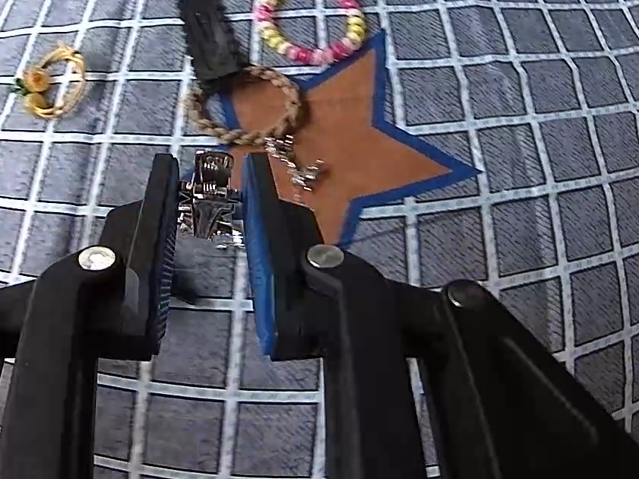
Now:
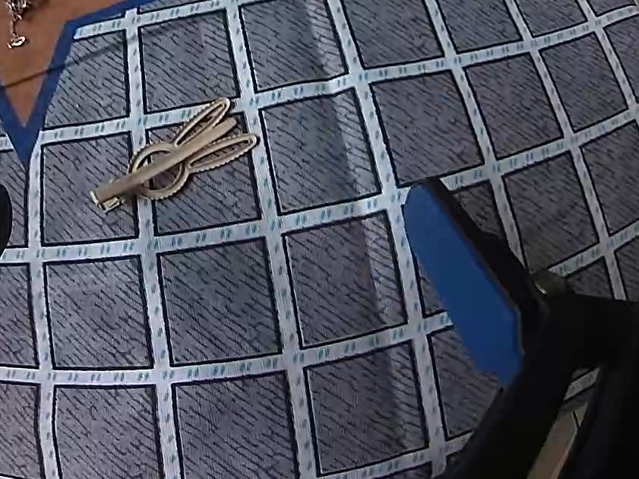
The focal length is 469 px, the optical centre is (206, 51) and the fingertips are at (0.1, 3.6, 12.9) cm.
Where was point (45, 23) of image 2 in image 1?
[331, 198]
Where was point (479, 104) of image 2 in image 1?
[628, 286]
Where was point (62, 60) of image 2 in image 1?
[350, 236]
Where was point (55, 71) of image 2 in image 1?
[344, 245]
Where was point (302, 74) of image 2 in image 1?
[529, 263]
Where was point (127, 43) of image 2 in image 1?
[406, 228]
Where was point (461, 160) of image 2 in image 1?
[611, 326]
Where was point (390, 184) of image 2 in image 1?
[571, 344]
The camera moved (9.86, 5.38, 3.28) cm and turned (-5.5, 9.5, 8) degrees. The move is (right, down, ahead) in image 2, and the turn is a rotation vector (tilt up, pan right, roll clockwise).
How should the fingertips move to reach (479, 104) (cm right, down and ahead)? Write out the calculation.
Same point in image 1: (628, 286)
Lens distortion: too large to triangulate
Estimated depth ≈ 14.5 cm
Right of the camera ≈ 9.7 cm
Down from the camera ≈ 1.9 cm
Offset = (right, down, depth) − fingertips = (9.7, 1.9, 14.5) − (0.1, 3.6, 12.9) = (9.6, -1.7, 1.6) cm
Between the fingers? no
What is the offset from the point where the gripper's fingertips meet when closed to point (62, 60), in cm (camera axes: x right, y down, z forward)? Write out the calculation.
Same point in image 1: (350, 236)
Lens distortion: too large to triangulate
Estimated depth ≈ 17.8 cm
Right of the camera = (x − centre x) × depth / focal length = (62 − 206) × 17.8 / 469 = -5.5 cm
Down from the camera = (y − centre y) × depth / focal length = (60 − 51) × 17.8 / 469 = 0.3 cm
Offset = (right, down, depth) − fingertips = (-5.5, 0.3, 17.8) − (0.1, 3.6, 12.9) = (-5.6, -3.3, 4.9) cm
Between the fingers? no
